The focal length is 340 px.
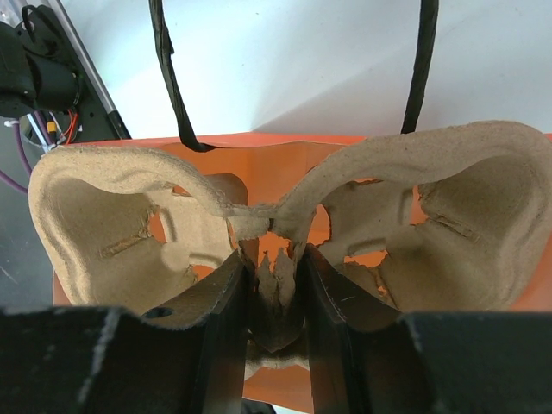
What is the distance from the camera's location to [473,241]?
14.4 centimetres

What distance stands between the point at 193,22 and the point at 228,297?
1.295ft

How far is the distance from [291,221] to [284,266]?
0.058 feet

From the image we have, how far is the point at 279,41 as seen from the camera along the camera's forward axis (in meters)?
0.368

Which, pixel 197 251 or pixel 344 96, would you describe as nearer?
pixel 197 251

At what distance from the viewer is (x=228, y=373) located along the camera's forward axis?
3.01 inches

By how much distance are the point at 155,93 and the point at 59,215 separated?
0.320m

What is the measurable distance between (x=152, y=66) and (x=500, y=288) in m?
0.422

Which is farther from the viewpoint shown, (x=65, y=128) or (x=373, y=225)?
(x=65, y=128)

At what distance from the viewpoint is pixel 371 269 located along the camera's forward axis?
6.93 inches

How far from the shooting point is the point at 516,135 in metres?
0.104

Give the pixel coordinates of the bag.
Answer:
[259,145]

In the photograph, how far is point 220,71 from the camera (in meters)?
0.390

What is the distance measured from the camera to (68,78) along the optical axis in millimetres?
413

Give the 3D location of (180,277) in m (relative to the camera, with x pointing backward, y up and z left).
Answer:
(-0.174, -0.035, 0.051)

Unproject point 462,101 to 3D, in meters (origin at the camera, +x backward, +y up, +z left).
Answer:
(-0.336, 0.109, -0.184)

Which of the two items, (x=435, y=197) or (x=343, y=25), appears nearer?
(x=435, y=197)

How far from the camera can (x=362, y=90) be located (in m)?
0.357
